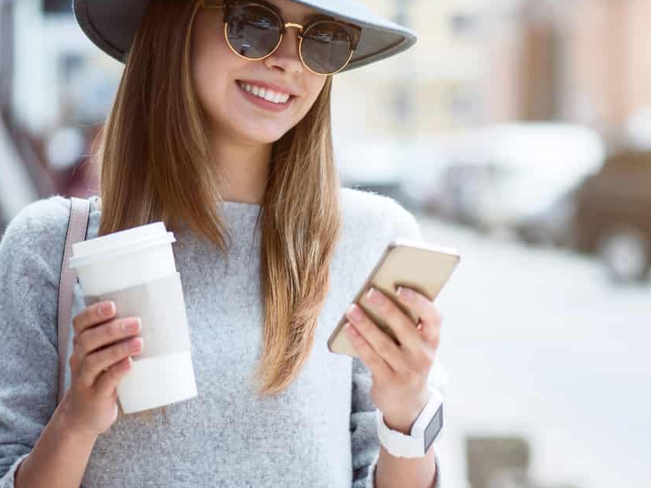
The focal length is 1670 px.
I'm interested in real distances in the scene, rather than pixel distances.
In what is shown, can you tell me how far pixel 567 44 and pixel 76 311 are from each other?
168 feet

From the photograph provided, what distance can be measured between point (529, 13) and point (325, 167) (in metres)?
54.0

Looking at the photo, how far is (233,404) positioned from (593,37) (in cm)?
4505

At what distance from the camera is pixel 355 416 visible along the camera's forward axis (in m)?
2.34

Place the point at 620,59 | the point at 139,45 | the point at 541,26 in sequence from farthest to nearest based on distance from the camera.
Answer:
the point at 541,26
the point at 620,59
the point at 139,45

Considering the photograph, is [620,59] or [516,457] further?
[620,59]

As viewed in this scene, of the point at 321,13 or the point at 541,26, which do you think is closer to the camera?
the point at 321,13

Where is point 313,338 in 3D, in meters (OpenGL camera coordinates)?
(-0.02, -0.12, -2.19)

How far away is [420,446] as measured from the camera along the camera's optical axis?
7.03ft

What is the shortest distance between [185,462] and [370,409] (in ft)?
1.08

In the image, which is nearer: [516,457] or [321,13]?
[321,13]

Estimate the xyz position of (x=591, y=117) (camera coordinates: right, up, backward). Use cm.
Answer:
(739, 352, -4642)

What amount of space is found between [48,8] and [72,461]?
1672 centimetres

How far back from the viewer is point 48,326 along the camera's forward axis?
2143 mm

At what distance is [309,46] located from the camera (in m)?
2.27

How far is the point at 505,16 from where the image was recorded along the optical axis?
190 feet

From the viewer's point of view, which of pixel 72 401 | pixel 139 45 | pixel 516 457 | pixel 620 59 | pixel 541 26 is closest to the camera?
pixel 72 401

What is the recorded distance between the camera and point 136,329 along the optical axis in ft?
6.24

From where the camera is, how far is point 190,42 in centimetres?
230

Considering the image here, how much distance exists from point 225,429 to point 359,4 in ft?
2.00

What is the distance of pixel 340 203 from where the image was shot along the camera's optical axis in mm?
2376

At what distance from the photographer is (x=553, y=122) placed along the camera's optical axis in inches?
2167

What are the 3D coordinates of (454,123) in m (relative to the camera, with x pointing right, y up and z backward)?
(5.97, 5.55, -77.12)
